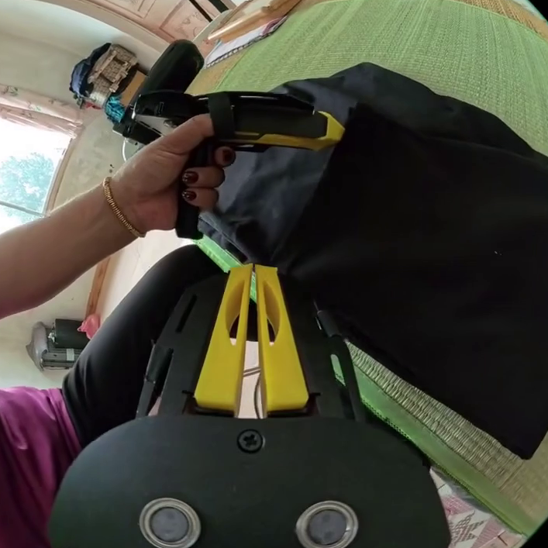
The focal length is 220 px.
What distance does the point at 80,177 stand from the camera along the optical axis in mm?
2206

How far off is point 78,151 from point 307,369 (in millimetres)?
3783

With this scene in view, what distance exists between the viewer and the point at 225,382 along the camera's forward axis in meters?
0.063

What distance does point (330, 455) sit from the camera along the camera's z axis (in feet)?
0.137

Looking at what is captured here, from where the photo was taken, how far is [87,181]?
230.9cm

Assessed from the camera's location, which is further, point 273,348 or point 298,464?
point 273,348

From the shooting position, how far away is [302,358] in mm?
74

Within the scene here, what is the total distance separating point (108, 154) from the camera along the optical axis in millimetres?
2322

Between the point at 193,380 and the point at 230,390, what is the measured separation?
0.041 feet

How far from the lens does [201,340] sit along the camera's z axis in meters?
0.075

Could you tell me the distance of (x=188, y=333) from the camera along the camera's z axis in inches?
3.02

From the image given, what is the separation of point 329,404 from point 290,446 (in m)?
0.021

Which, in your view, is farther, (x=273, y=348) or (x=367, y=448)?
(x=273, y=348)

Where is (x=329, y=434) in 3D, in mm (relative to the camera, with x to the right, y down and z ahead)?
(15, 41, 46)

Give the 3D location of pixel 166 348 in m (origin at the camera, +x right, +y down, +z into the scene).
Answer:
(-0.039, 0.027, 0.070)

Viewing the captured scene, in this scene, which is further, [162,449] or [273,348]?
[273,348]

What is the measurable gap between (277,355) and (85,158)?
12.377 ft

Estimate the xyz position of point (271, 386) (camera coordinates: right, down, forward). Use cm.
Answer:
(0.0, 3.6, 6.4)

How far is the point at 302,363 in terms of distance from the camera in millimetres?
72

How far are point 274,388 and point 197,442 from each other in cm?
2.9
